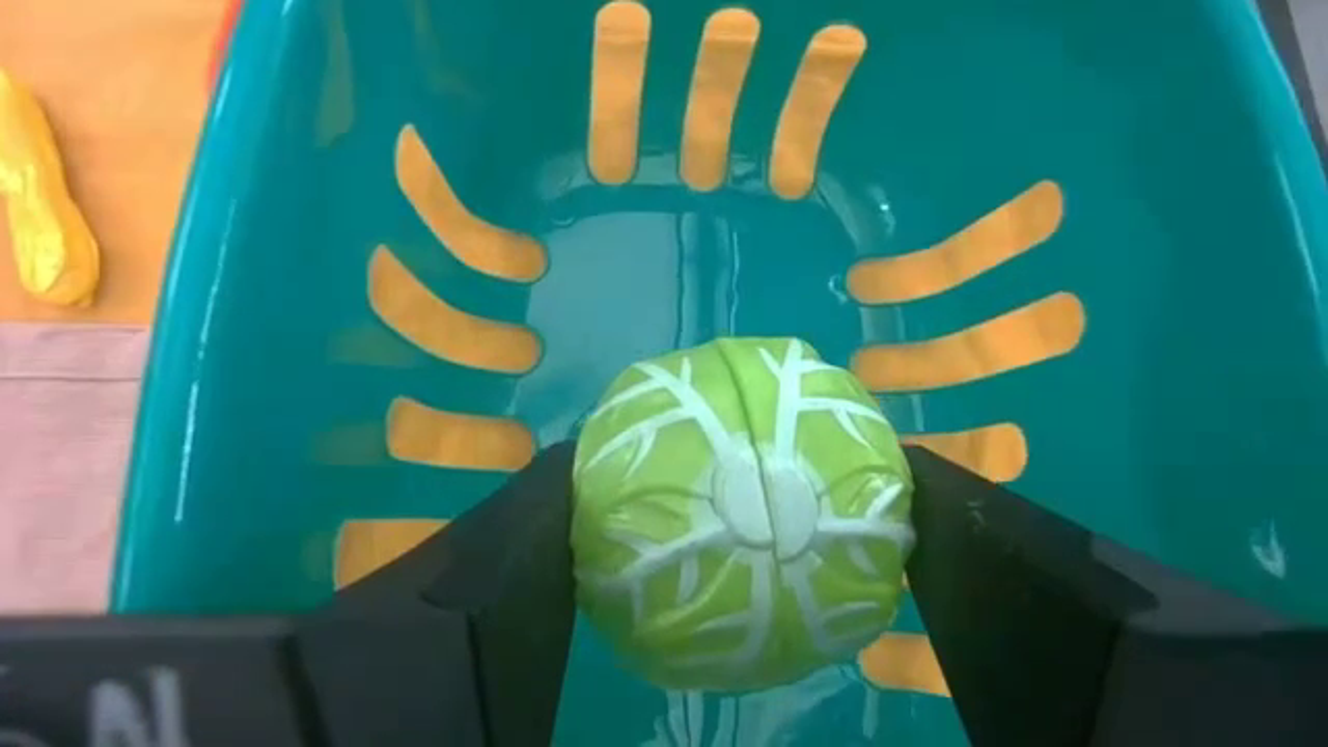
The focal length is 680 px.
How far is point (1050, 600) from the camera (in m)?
0.063
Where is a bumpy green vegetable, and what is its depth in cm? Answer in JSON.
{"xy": [743, 480], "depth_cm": 8.3}
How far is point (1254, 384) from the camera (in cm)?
10.9
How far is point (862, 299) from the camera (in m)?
0.194
